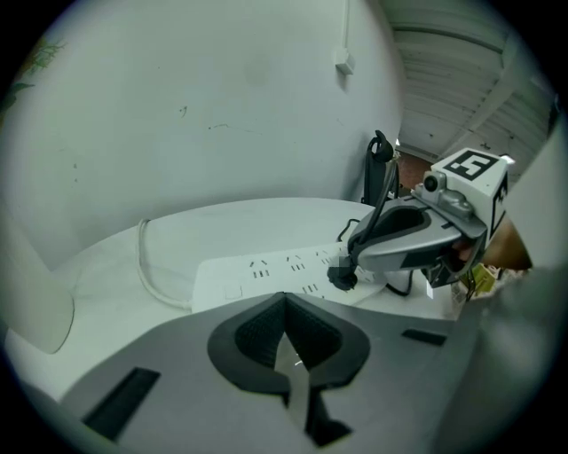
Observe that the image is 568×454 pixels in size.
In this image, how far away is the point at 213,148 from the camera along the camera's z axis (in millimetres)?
258

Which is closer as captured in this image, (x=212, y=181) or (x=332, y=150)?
(x=212, y=181)

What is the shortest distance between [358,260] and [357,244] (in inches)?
0.63

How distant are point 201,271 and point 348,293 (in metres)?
0.163

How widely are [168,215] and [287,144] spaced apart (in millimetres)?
384

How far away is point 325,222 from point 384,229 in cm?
19.6

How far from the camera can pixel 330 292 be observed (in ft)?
0.412

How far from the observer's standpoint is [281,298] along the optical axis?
0.092m

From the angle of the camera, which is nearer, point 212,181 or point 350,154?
point 212,181

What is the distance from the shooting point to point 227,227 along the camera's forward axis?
24.1 cm

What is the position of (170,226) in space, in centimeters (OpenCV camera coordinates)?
(-21.9, -0.2, 21.2)

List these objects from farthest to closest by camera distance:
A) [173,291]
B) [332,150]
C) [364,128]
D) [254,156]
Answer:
1. [364,128]
2. [332,150]
3. [254,156]
4. [173,291]

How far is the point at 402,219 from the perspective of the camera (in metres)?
0.126

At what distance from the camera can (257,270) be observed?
0.476 ft

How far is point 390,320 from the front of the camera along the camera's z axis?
0.159 feet

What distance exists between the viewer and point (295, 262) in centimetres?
15.6

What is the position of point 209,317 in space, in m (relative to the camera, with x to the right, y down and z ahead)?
(-0.042, 0.050, 0.061)

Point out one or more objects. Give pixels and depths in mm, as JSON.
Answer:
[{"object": "black plug", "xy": [343, 277], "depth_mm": 136}]
